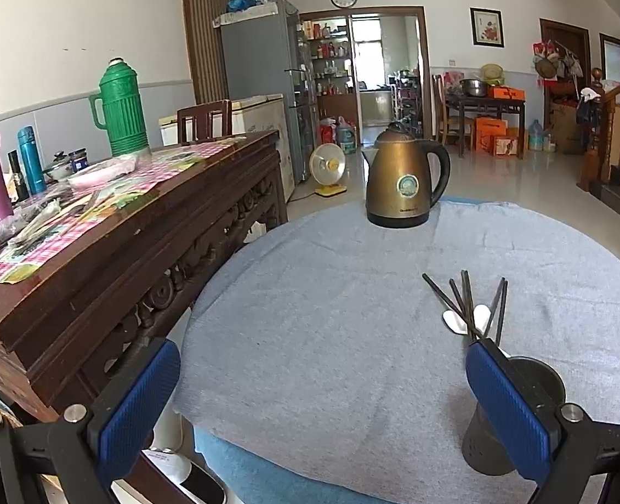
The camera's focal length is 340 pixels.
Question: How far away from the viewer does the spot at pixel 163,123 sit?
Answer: 1.76 m.

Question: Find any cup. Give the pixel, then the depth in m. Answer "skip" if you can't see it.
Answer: 489,449, 0.23 m

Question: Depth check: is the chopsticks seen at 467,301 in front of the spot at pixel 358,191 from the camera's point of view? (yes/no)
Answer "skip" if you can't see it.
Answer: Yes.

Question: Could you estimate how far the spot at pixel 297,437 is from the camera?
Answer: 0.33 m.

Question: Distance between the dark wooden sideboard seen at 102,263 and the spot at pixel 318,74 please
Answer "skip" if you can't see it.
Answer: 4.73 m.

